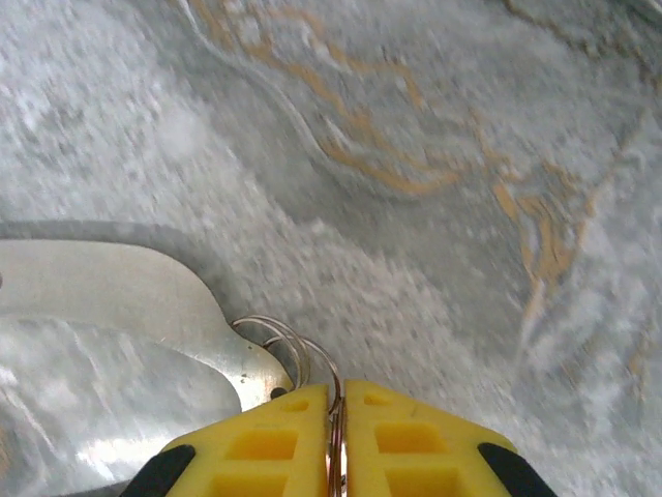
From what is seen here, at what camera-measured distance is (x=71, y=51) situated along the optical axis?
0.093m

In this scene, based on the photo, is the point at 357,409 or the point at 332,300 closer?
the point at 357,409

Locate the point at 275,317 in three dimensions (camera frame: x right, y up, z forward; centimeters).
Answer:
(-1.4, -1.7, 10.2)

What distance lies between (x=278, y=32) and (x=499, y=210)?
69mm

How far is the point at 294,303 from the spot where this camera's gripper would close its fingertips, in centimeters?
2.5

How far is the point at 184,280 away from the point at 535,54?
10.1 centimetres

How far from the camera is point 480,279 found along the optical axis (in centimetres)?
10.2

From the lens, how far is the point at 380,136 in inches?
3.85

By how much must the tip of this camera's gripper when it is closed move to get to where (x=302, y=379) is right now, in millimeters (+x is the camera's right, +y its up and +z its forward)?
(-9, 2, 10)

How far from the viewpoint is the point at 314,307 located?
0.102m

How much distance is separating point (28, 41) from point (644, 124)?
149 millimetres

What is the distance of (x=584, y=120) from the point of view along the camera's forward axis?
99 mm

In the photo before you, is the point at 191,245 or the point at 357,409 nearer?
the point at 357,409

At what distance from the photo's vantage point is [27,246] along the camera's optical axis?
0.096 meters

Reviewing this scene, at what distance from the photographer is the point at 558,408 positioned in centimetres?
10.7

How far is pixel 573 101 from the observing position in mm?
98

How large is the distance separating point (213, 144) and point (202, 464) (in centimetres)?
6.9

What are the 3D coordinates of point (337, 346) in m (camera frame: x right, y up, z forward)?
(0.001, -0.025, 0.103)

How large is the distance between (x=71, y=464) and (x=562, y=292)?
0.441 ft

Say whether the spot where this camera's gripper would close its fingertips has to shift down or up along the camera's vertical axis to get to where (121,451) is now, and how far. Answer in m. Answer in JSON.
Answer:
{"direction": "down", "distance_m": 0.017}

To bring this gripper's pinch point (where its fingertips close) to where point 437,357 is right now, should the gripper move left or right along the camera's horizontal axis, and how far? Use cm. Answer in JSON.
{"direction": "right", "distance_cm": 2.6}

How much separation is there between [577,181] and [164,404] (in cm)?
11.9

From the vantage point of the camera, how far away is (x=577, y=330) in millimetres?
105

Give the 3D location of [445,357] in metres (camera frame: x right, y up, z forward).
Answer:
(0.029, -0.028, 0.104)
